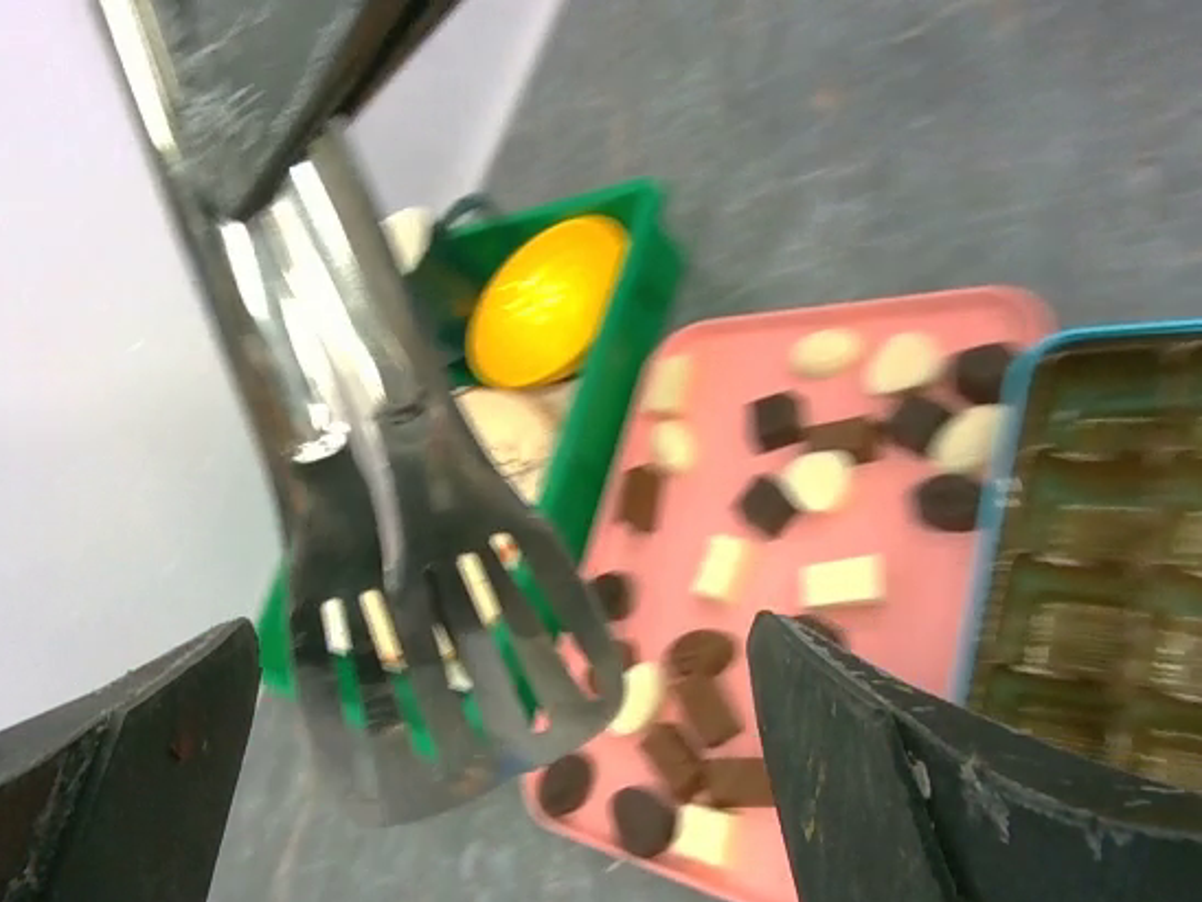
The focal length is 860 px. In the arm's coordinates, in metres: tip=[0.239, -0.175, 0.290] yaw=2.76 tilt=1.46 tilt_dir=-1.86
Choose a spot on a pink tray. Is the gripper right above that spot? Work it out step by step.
Pink tray: pixel (906, 635)
Spot straight below the gripper: (985, 861)
Offset right in the picture ≈ -0.007 m
Offset up in the picture ≈ 0.095 m
Picture right, in the arm's axes = (cos(yaw), sin(yaw)) = (cos(2.76), sin(2.76)) = (-0.928, 0.372)
Picture up, in the arm's axes = (-sin(yaw), cos(yaw)) = (-0.372, -0.928)
Move = offset right * picture right + offset up * picture up = -0.007 * (-0.928, 0.372) + 0.095 * (-0.372, -0.928) = (-0.029, -0.091) m
Goal = tip + move = (0.239, -0.175) + (-0.029, -0.091) = (0.210, -0.266) m
Length of the move = sqrt((-0.029)^2 + (-0.091)^2) = 0.096 m
Lined up (within 0.02 m)? 0.096 >= 0.02, so no
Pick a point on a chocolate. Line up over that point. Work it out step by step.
Chocolate: pixel (643, 821)
Spot straight below the gripper: (985, 861)
Offset right in the picture ≈ -0.140 m
Offset up in the picture ≈ 0.033 m
Picture right, in the arm's axes = (cos(yaw), sin(yaw)) = (cos(2.76), sin(2.76)) = (-0.928, 0.372)
Picture up, in the arm's axes = (-sin(yaw), cos(yaw)) = (-0.372, -0.928)
Move = offset right * picture right + offset up * picture up = -0.140 * (-0.928, 0.372) + 0.033 * (-0.372, -0.928) = (0.118, -0.083) m
Goal = tip + move = (0.239, -0.175) + (0.118, -0.083) = (0.357, -0.258) m
Length of the move = sqrt(0.118^2 + (-0.083)^2) = 0.144 m
Lined up before moving (within 0.02 m)? 0.144 >= 0.02, so no
